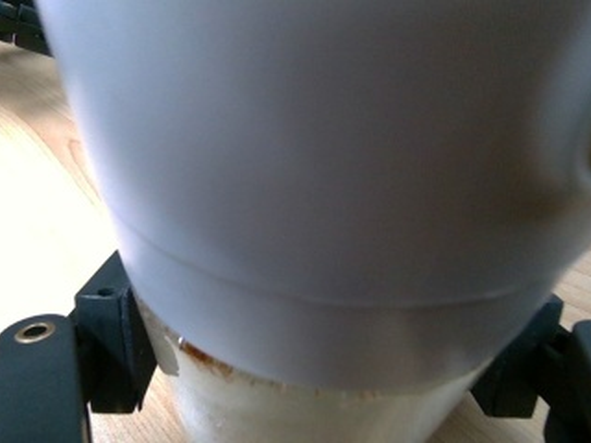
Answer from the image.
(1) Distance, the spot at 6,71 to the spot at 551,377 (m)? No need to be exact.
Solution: Roughly 0.38 m.
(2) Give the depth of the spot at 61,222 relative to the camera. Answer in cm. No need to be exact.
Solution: Approximately 18 cm.
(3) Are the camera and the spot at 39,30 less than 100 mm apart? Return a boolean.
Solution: False
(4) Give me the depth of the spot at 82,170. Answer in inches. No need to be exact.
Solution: I'd say 8 in.
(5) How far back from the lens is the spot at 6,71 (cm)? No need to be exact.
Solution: The spot at 6,71 sits about 29 cm away.
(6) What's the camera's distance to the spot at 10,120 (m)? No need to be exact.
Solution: Maybe 0.24 m.
